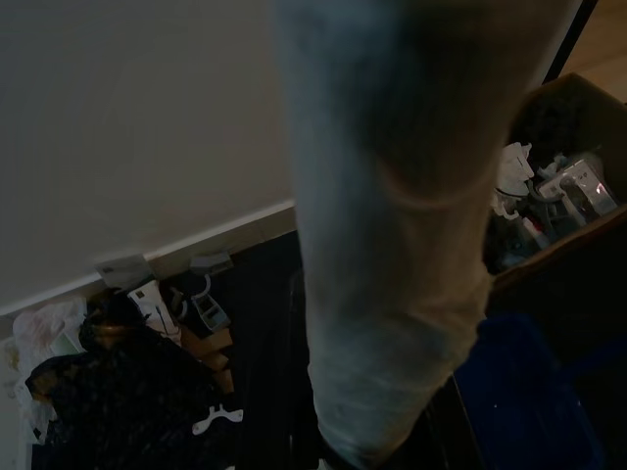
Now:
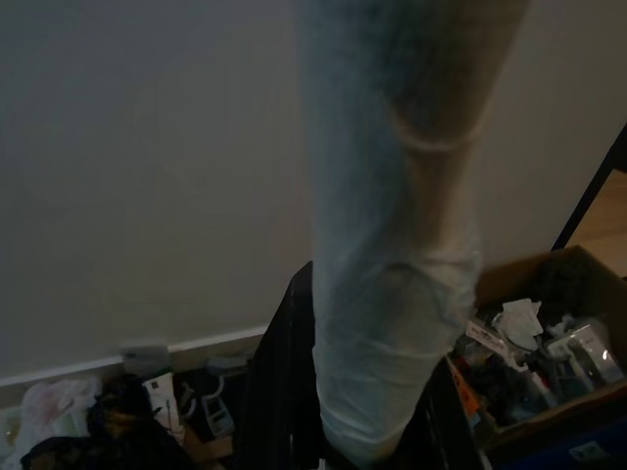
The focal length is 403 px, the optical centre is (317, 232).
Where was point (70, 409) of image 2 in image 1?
[63, 330]
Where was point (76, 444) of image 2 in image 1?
[74, 360]
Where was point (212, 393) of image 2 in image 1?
[200, 292]
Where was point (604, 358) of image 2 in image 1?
[598, 191]
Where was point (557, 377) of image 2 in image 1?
[549, 218]
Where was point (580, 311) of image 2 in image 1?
[574, 147]
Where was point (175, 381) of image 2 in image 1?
[162, 287]
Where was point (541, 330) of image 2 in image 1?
[532, 174]
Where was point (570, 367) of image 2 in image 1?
[563, 206]
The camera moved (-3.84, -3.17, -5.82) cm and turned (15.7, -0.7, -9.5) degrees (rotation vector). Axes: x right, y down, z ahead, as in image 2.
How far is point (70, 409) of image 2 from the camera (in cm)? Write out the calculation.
Match in image 1: (63, 330)
Lens distortion: small
Corrected for the turn = (63, 330) rotated by (-15.7, 0.7, 9.5) degrees = (22, 407)
Disparity in x = 22 − 70 = -48 px
Pixels from centre = 22 − 317 = -295 px
Depth = (focal length × move right − pixels from centre × move ahead) / disparity = (403 × (-3.84) − (-295) × (-5.82)) / (-48) = (-1547.52 − 1716.9) / (-48) = -3264.42 / (-48) = 68.0 cm
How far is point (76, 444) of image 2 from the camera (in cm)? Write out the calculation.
Match in image 1: (74, 360)
Lens distortion: small
Corrected for the turn = (74, 360) rotated by (-15.7, 0.7, 9.5) degrees = (22, 445)
Disparity in x = 22 − 76 = -54 px
Pixels from centre = 22 − 317 = -295 px
Depth = (focal length × move right − pixels from centre × move ahead) / disparity = (403 × (-3.84) − (-295) × (-5.82)) / (-54) = (-1547.52 − 1716.9) / (-54) = -3264.42 / (-54) = 60.5 cm
